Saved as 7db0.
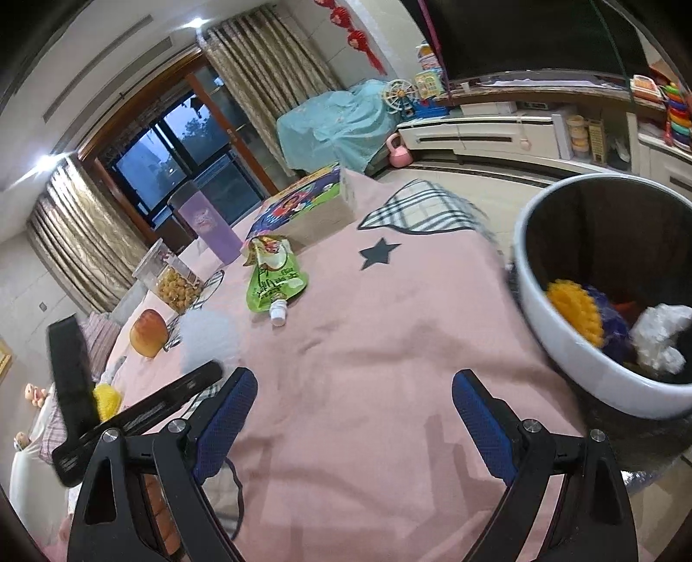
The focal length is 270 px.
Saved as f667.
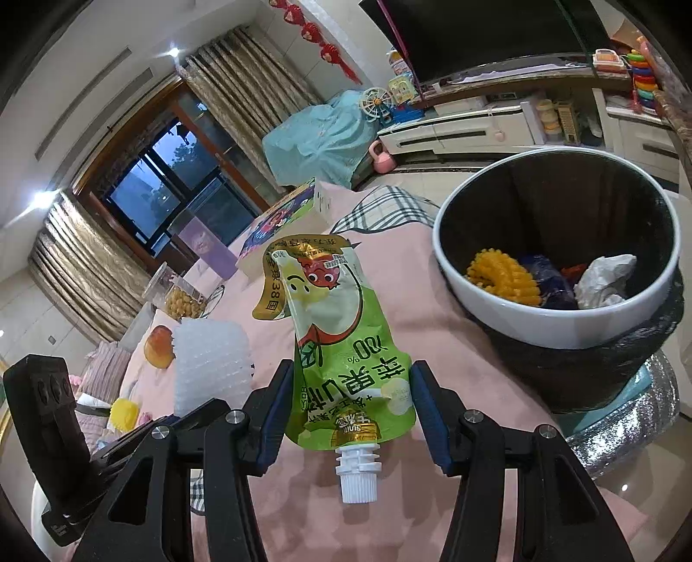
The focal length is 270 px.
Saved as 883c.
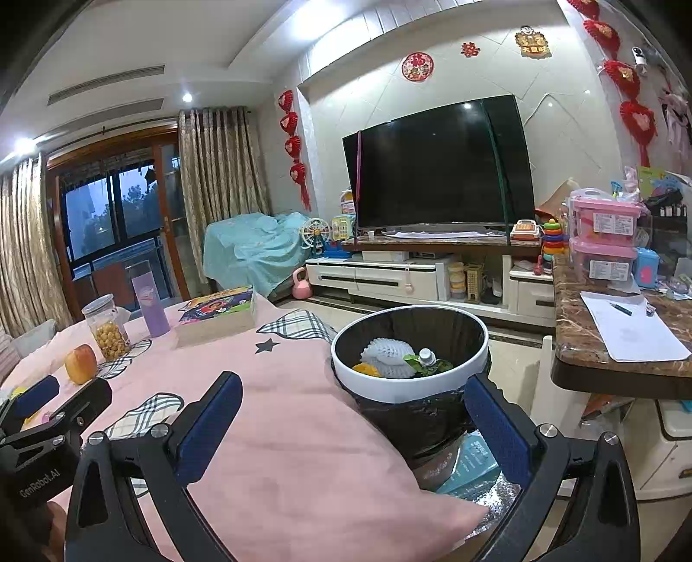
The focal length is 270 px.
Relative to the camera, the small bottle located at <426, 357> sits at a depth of 29.5 cm.
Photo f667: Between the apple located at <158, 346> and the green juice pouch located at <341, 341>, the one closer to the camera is the green juice pouch.
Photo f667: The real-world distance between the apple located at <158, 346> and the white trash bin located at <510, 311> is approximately 59.2 cm.
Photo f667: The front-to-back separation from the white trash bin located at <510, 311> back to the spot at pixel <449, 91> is 87.5 cm.
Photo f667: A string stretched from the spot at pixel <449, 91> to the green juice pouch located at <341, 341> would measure 146.9 cm.
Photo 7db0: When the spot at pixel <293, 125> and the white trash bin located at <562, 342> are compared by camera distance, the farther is the spot at pixel <293, 125>.
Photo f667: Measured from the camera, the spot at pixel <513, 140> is 90.5 cm away.
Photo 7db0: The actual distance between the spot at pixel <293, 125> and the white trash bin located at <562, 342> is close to 236.9 cm.
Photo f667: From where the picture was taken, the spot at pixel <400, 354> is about 11.6 cm away.
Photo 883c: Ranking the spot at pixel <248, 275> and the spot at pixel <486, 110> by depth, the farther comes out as the spot at pixel <248, 275>.
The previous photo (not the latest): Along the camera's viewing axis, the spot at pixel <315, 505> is 13.1 cm out.
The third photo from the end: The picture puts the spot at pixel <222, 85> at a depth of 174.1 cm.
